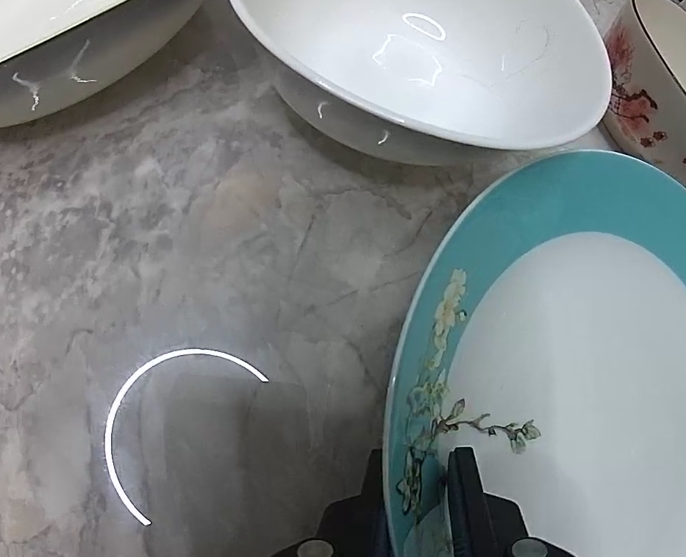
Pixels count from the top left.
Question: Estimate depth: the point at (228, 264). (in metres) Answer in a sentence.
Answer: The distance from the camera to the point at (228, 264) is 0.137 m.

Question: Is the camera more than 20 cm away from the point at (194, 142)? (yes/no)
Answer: no

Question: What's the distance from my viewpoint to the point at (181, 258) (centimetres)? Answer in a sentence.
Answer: Relative to the camera, the point at (181, 258) sits at a depth of 13.6 cm.

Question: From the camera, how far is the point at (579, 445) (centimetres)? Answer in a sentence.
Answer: The point at (579, 445) appears at a camera distance of 13.7 cm.

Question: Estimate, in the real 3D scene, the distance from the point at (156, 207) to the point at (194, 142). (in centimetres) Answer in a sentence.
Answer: The segment joining the point at (156, 207) and the point at (194, 142) has a length of 2.7 cm.

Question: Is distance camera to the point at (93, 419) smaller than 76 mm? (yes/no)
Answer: no

